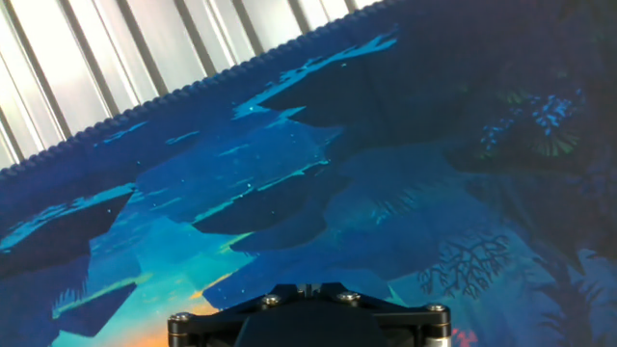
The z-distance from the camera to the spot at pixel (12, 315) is 32.3 centimeters.
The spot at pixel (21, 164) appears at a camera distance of 31.9 centimeters.
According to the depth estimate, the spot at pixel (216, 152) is 32.8 centimeters from the camera.
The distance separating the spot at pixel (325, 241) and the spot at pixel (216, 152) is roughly 10.8 centimeters.
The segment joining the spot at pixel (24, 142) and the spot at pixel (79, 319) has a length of 13.7 centimeters.
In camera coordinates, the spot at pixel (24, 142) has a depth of 31.8 centimeters.
